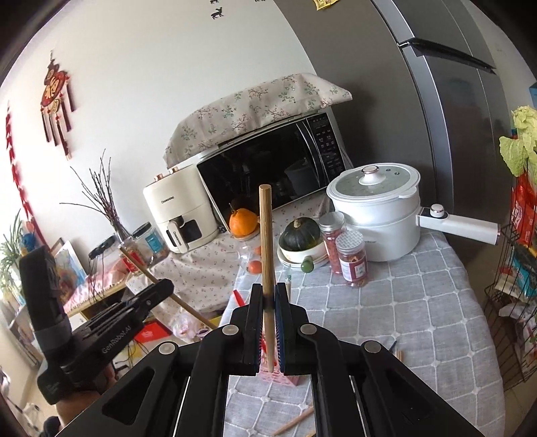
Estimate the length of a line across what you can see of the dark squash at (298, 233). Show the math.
True span ≈ 8.1 cm
Edge pixels: (294, 220), (303, 250)
Span in pixels = √((303 − 294)² + (250 − 220)²) = 31 px
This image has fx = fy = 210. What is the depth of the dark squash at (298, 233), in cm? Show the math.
Depth = focal length × true span / span in pixels = 210 × 8.1 / 31 = 54.9 cm
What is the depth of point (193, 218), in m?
0.691
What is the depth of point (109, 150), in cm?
73.0
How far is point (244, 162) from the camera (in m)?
0.588
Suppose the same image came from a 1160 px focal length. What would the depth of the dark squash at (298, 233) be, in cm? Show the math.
Depth = focal length × true span / span in pixels = 1160 × 8.1 / 31 = 303.1 cm
